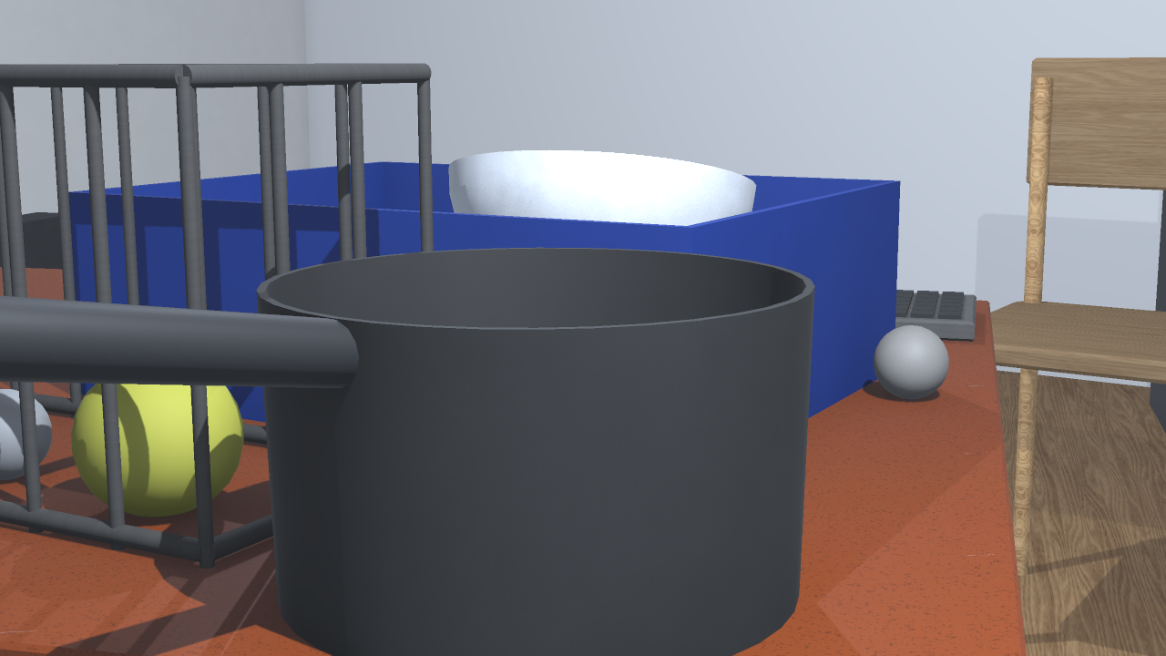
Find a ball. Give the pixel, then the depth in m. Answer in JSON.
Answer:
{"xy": [911, 362], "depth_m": 0.849}

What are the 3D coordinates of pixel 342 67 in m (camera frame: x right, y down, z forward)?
(-0.101, -0.109, 0.630)

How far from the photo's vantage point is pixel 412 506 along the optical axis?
467 millimetres

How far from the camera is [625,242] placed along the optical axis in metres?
0.69

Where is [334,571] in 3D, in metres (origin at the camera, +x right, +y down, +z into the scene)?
(-0.081, 0.079, 0.490)

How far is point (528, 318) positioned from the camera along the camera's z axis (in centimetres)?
64.6

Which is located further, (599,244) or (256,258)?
(256,258)

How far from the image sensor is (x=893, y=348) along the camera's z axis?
855 mm

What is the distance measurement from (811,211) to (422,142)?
0.23 metres

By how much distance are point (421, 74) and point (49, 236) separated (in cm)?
348.5

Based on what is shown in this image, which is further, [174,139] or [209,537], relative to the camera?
[174,139]

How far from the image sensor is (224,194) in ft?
3.20

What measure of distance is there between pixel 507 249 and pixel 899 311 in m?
0.51

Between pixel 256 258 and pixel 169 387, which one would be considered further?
pixel 256 258

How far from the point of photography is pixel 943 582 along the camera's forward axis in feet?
1.86

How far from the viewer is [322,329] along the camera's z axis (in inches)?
18.02

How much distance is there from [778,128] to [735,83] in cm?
19.5

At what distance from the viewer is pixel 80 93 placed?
4.60m
